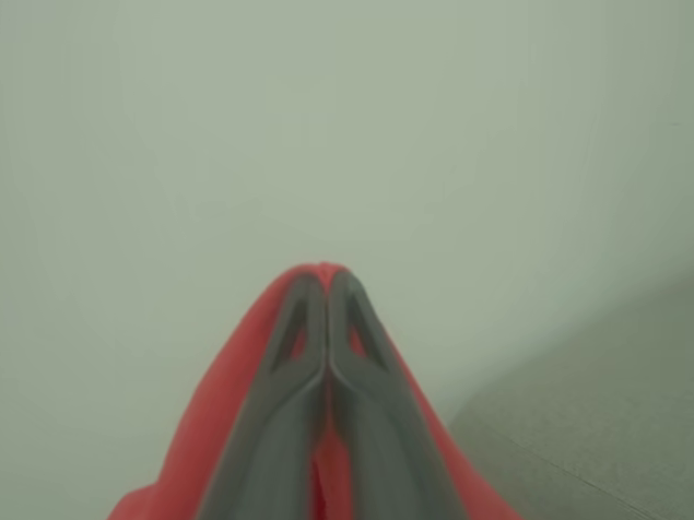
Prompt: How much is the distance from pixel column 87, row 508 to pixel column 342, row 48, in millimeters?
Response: Estimated: 580mm.

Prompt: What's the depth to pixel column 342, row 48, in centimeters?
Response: About 59.9cm from the camera.

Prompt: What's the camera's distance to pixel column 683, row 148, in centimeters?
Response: Pixel column 683, row 148 sits about 98.3cm away.

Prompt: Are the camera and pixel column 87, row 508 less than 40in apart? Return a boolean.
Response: True

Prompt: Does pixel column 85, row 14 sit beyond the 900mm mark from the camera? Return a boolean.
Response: False

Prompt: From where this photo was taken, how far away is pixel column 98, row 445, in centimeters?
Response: It's roughly 56.4cm from the lens.

